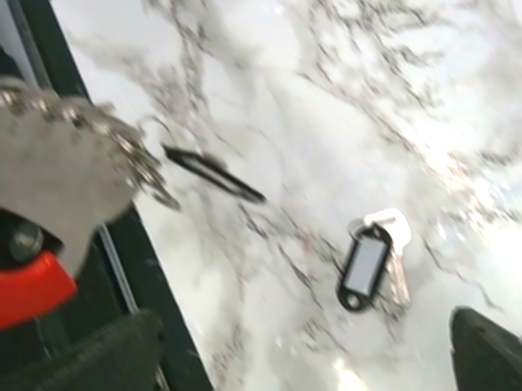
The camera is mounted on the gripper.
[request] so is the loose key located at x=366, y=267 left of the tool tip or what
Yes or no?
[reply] no
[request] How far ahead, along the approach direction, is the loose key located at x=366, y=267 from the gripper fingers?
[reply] Looking down the gripper's axis, the fingertips are behind the loose key located at x=366, y=267 by 10.4cm.
